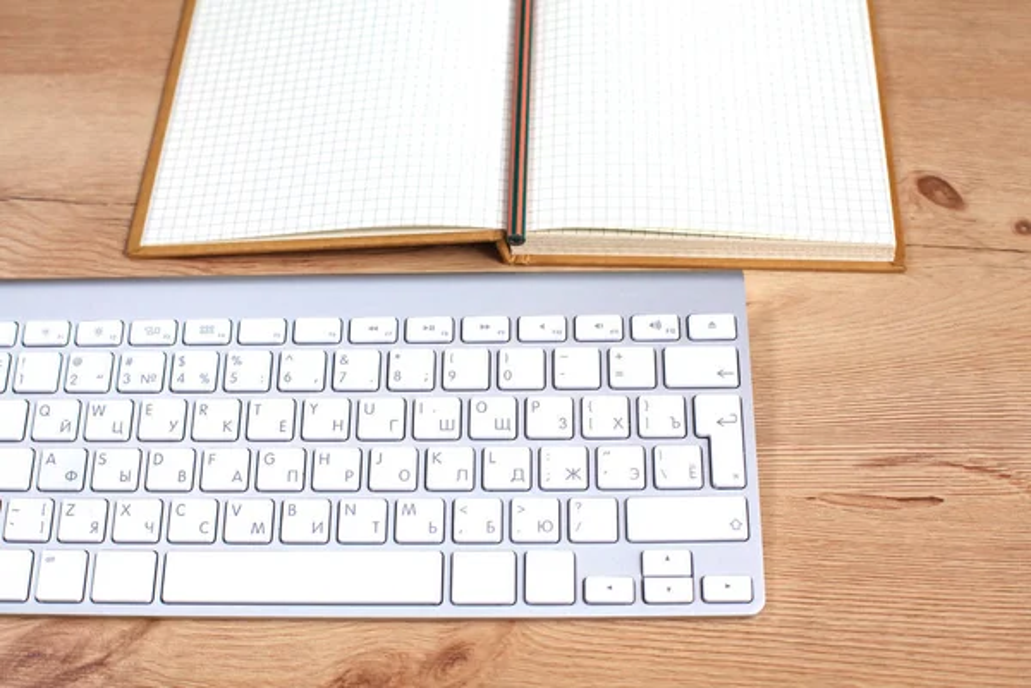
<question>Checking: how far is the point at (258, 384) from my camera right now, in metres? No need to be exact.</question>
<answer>0.49 m</answer>
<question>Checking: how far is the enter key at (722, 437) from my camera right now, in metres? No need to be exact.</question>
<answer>0.48 m</answer>
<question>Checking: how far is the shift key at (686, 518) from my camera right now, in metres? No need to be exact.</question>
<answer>0.47 m</answer>
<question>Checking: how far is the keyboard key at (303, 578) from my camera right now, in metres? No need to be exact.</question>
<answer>0.47 m</answer>
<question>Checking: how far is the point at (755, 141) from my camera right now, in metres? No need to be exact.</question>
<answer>0.52 m</answer>
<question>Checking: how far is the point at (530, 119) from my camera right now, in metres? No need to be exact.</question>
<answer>0.52 m</answer>
